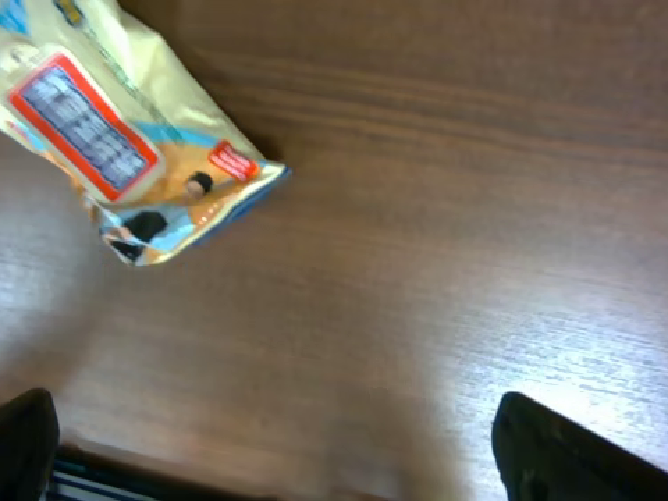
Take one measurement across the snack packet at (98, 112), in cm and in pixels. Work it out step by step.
Physical span ≈ 10.2 cm
Edge pixels: (54, 163), (163, 40)
Apparent span = √((163 − 54)² + (163 − 40)²) = 164 px
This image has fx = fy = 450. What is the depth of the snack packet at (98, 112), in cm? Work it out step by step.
Distance from the camera = focal length × physical span / apparent span = 450 × 10.2 / 164 = 28.0 cm
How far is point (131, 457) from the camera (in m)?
0.405
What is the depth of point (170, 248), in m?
0.285
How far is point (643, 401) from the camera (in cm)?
29.1
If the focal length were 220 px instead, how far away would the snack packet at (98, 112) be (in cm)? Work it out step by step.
Distance from the camera = focal length × physical span / apparent span = 220 × 10.2 / 164 = 13.7 cm
